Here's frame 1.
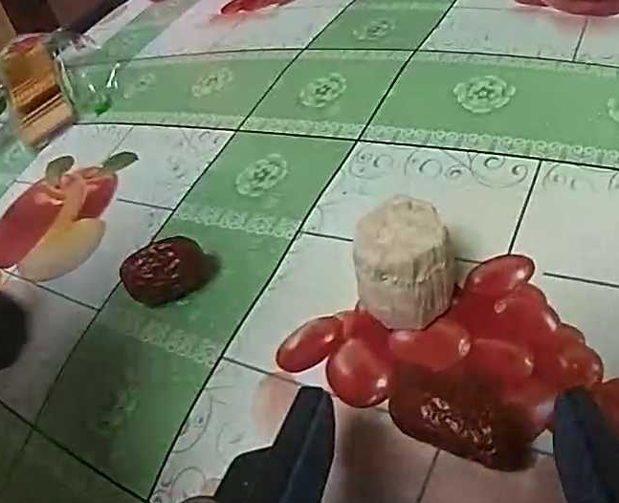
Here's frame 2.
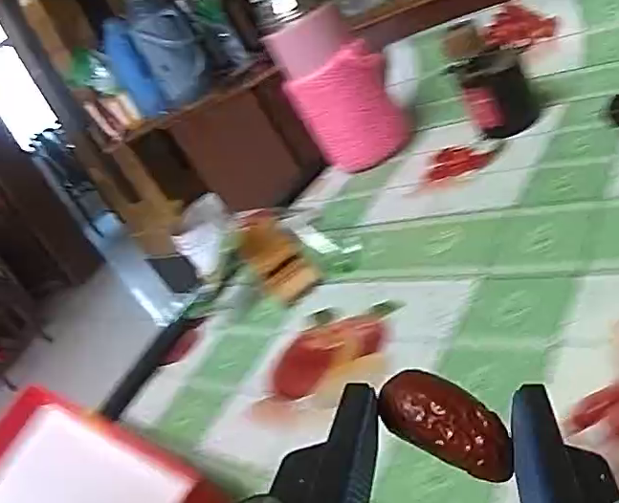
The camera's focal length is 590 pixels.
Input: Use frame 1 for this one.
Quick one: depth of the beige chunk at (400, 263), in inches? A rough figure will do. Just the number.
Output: 5
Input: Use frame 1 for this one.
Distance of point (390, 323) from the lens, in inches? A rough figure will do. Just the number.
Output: 6
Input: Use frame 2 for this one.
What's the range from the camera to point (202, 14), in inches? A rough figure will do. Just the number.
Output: 63
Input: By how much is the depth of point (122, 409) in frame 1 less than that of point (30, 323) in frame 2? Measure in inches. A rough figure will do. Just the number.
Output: 123
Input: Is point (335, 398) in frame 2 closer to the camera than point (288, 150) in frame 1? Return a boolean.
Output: False
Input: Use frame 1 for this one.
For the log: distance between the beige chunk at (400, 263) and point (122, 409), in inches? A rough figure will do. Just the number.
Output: 4
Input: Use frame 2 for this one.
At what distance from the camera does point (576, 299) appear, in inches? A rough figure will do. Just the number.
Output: 10
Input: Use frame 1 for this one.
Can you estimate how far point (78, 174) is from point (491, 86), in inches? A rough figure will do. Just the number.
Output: 7
